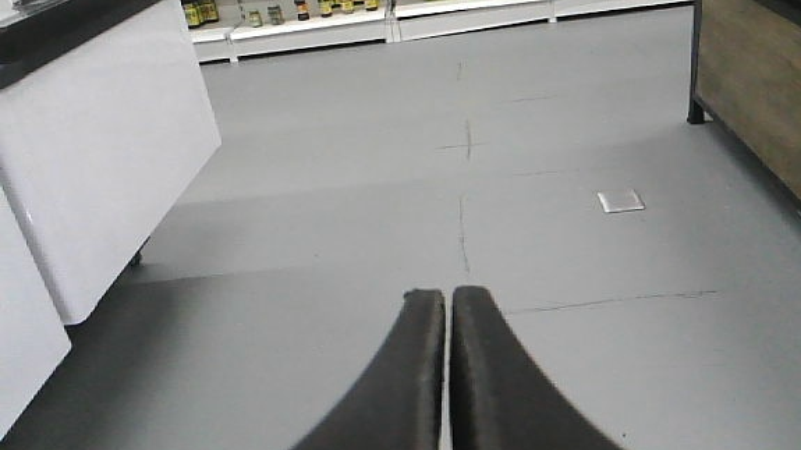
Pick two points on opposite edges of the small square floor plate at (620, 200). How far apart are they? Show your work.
True size ≈ 11.5 cm
Edge pixels: (601, 202), (641, 199)
Size in the image = √((641 - 601)² + (202 - 199)²) = 40 px
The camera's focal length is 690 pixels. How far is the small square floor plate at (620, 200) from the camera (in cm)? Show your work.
Depth = focal length × true size / size in the image = 690 × 11.5 / 40 = 198.4 cm
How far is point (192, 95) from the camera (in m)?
1.788
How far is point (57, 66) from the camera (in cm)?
122.8
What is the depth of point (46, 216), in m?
1.163
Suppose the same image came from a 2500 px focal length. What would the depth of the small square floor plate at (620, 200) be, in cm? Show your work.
Depth = focal length × true size / size in the image = 2500 × 11.5 / 40 = 718.8 cm
